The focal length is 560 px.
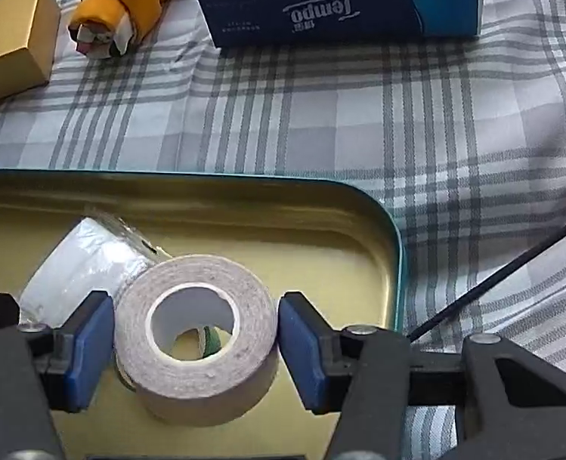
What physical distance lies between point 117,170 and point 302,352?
0.203 meters

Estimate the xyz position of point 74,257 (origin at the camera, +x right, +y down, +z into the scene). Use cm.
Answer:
(-10.2, 1.5, 26.5)

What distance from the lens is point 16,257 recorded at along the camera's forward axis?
0.297m

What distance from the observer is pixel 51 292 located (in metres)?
0.260

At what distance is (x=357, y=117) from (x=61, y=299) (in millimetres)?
176

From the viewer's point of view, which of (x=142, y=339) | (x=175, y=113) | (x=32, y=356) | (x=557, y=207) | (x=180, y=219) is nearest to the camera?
(x=32, y=356)

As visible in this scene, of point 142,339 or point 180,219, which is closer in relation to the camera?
point 142,339

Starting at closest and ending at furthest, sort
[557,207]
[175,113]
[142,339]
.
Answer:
[142,339] → [557,207] → [175,113]

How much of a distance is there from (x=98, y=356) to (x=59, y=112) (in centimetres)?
27.2

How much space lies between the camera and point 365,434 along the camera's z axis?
2.73 inches

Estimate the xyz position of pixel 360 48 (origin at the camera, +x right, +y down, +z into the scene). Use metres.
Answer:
(0.047, -0.104, 0.316)

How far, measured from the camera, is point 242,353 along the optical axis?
12.8 centimetres

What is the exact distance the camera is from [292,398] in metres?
0.241

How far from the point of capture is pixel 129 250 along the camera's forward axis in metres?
0.265

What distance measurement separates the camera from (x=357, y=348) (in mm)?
103

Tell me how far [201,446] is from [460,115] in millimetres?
204

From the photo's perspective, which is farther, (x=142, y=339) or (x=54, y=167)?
(x=54, y=167)

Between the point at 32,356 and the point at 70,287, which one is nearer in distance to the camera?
the point at 32,356

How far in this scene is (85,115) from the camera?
333 mm

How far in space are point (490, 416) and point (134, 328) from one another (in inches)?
3.45

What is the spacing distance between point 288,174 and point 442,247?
0.282 feet

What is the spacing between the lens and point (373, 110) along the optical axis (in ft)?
0.955

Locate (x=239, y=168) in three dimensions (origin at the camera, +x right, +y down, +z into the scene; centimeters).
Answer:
(-2.2, -3.2, 29.3)
